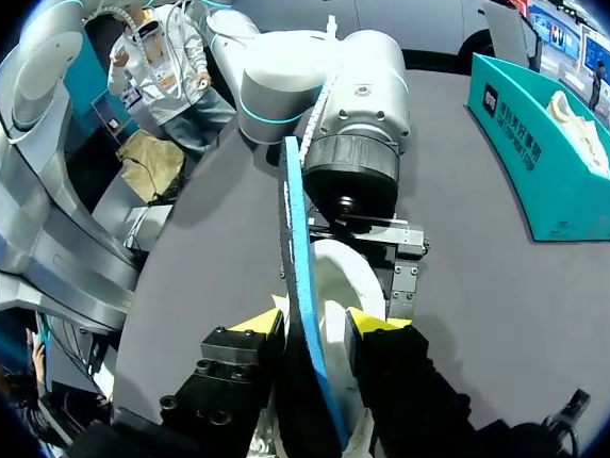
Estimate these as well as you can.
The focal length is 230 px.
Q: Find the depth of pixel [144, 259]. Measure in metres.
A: 0.704 m.
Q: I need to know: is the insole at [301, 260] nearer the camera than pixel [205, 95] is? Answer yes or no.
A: Yes.
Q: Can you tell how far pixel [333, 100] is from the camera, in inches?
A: 7.8 in.
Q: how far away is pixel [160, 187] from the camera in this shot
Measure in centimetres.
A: 139.6 cm.
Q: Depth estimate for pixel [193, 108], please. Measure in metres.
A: 1.012 m.
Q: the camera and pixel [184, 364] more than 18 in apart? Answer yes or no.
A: No.
